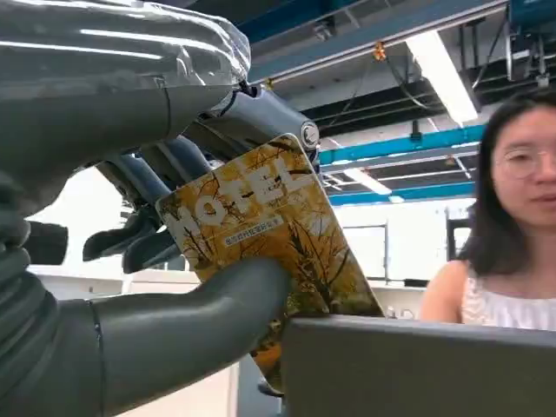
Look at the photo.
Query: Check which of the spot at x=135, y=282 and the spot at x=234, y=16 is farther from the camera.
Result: spot at x=234, y=16
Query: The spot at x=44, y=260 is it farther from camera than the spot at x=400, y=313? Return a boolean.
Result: False
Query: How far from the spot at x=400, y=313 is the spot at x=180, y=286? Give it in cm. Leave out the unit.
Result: 230.5
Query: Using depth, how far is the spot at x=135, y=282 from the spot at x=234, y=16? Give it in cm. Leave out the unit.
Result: 259.4
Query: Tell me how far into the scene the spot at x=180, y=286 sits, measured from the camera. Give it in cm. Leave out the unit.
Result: 49.7
